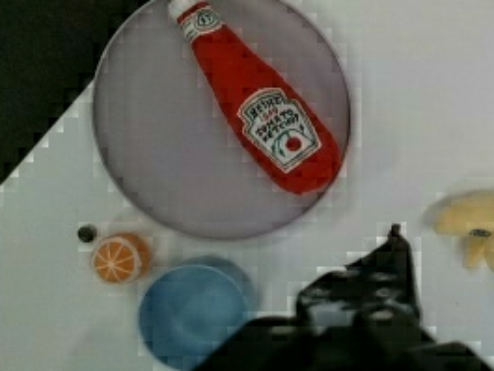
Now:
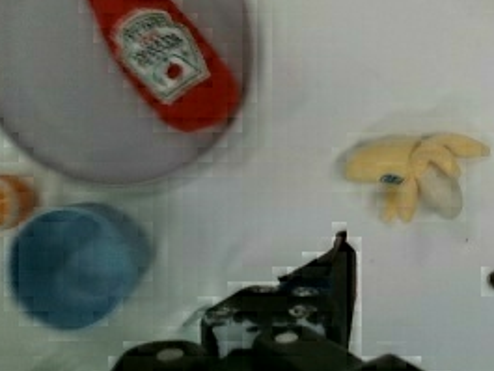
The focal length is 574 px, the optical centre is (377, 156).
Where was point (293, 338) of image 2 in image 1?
on the gripper
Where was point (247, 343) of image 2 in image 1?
on the gripper
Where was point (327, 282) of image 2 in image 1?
on the gripper
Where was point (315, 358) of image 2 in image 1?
on the gripper
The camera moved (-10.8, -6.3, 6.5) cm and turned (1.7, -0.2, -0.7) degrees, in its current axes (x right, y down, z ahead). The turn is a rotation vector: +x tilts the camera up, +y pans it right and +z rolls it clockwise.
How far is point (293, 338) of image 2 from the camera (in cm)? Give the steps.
In image 1: it moves with the camera, so can't triangulate
Estimated depth ≈ 9.9 cm
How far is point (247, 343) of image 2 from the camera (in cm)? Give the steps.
In image 1: it moves with the camera, so can't triangulate
Estimated depth ≈ 10.3 cm
